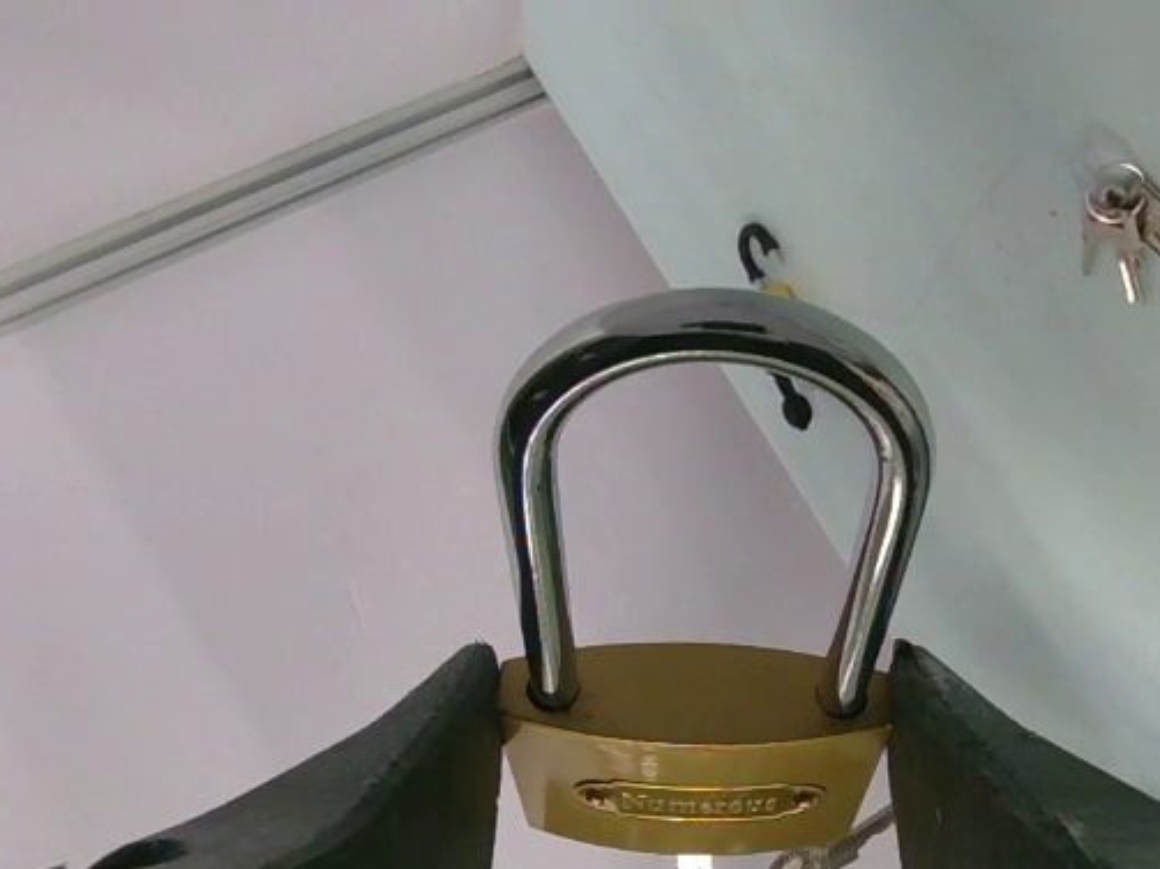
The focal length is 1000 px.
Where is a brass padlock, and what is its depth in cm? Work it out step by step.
Pixel: (686, 750)
Edge pixels: (517, 570), (902, 570)
Size in the image = 902 − 517 = 385 px
Actual size ≈ 5.0 cm
Distance = focal length × actual size ÷ size in the image = 1000 × 5.0 ÷ 385 = 13.0 cm
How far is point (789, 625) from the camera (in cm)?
81.8
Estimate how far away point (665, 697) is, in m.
0.149
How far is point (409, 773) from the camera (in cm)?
9.5
